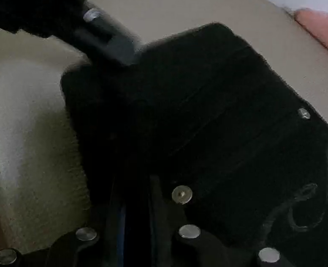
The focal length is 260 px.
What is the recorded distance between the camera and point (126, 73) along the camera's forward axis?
155mm

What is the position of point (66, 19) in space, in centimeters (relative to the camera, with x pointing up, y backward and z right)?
(5.3, -10.7, -4.5)

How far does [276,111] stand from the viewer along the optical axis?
165 millimetres

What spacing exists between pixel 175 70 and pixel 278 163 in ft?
0.29

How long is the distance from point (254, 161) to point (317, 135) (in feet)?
0.20

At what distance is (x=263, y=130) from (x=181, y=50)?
3.18 inches

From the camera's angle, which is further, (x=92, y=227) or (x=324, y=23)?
(x=324, y=23)

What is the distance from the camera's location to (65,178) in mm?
137

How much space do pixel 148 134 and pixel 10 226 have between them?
0.09 m

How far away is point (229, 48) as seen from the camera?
18.8 cm

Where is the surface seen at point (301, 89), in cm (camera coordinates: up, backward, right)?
(4.8, -27.1, 16.1)

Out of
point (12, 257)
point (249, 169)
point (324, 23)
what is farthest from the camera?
point (324, 23)

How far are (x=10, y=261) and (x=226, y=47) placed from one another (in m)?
0.19

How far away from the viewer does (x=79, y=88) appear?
0.15 m

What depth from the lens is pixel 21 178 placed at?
5.07 inches

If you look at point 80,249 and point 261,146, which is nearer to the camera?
point 80,249

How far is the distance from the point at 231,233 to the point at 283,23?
1.520ft

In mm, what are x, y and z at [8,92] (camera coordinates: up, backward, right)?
(29, -169, -116)

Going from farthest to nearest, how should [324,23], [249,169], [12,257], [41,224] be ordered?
[324,23]
[249,169]
[41,224]
[12,257]

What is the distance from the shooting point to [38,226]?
11.4cm

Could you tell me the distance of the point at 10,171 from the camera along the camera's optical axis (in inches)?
5.08

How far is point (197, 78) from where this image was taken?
0.17m

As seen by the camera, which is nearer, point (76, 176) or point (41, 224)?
point (41, 224)
